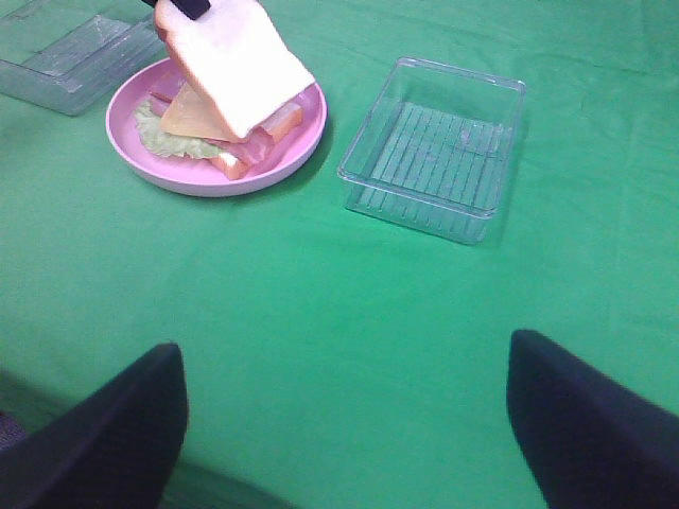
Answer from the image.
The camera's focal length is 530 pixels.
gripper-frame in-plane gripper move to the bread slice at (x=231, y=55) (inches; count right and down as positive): [-3.3, -2.1]
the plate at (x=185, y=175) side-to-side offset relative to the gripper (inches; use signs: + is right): -5.2
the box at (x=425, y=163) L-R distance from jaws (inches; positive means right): 3.7
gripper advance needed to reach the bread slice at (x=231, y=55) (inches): 15.1
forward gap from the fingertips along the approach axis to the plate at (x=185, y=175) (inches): 14.5
